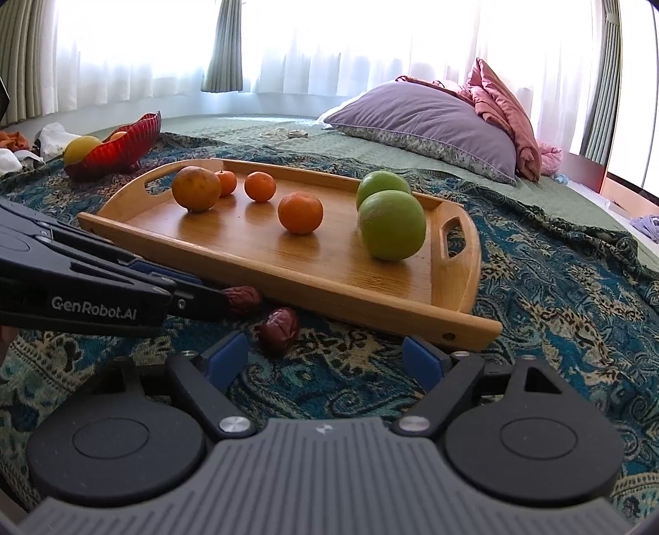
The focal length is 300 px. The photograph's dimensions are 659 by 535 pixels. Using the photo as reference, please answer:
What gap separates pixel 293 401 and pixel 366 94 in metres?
1.09

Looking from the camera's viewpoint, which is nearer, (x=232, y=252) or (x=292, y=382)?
(x=292, y=382)

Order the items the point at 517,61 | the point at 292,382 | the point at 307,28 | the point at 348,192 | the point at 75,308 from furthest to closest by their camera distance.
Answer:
the point at 307,28
the point at 517,61
the point at 348,192
the point at 292,382
the point at 75,308

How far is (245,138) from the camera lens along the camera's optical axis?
2.523 feet

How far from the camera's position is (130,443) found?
4.4 cm

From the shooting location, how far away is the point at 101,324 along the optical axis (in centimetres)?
8.1

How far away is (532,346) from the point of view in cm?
17.0

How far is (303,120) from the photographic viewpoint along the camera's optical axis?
4.610ft

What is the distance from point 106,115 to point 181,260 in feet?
4.40

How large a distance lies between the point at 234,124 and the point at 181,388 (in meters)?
1.23

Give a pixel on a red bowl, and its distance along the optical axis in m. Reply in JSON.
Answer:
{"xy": [119, 144], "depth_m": 0.382}

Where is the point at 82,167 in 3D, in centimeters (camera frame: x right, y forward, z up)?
(-39.7, 36.6, 15.5)

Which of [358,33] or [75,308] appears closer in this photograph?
[75,308]

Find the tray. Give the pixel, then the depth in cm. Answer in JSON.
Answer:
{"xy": [370, 317], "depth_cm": 17.7}

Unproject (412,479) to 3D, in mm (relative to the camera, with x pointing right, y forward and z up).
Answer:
(15, 41, -36)

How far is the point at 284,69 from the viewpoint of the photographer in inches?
59.42

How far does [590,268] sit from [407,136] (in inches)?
27.11

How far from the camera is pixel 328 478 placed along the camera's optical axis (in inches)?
1.66

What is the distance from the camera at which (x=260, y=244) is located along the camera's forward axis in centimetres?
25.2
